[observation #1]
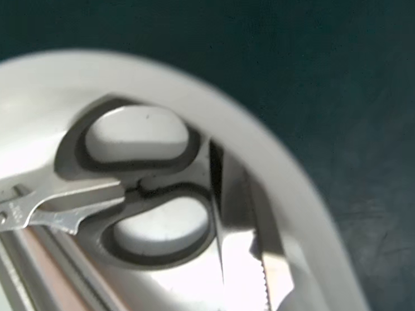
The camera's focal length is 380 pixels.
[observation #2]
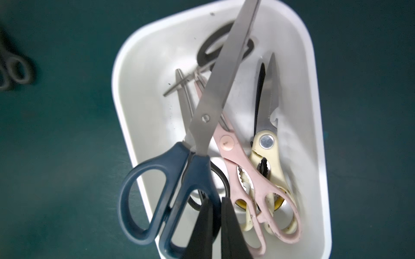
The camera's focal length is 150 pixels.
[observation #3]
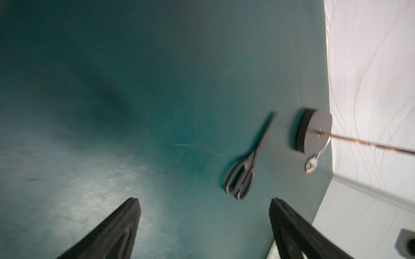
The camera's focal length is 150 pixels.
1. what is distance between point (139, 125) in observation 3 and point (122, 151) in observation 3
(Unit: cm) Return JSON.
{"estimate_cm": 2.7}
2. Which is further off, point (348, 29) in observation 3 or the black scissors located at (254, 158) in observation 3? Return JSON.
{"estimate": "point (348, 29) in observation 3"}
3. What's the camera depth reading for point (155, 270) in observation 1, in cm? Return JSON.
{"estimate_cm": 13.7}
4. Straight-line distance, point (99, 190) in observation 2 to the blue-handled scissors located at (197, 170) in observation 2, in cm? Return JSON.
{"estimate_cm": 21.6}
